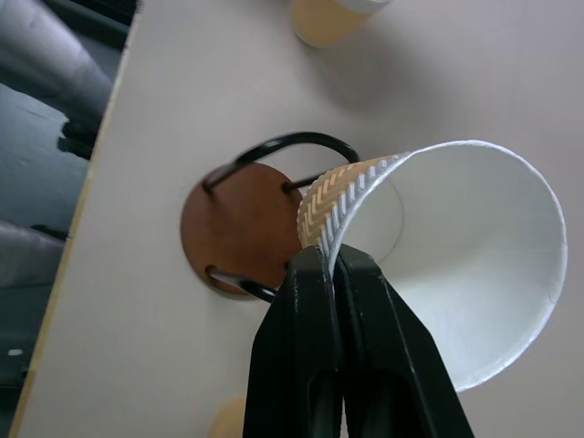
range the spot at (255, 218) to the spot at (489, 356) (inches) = 8
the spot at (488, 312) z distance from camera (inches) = 4
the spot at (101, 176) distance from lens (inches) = 10
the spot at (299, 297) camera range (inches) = 3
